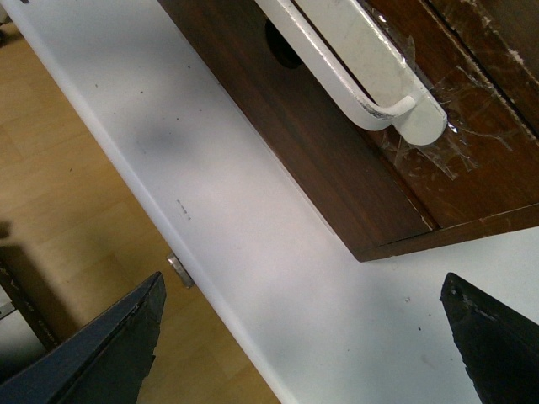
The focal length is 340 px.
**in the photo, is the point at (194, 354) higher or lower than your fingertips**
lower

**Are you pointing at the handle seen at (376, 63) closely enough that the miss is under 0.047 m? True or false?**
false

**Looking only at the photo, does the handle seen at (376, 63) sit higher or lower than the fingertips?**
higher

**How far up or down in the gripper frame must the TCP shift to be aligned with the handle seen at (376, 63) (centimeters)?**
4.7 cm up

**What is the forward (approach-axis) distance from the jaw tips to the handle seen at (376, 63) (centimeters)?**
11.6 cm

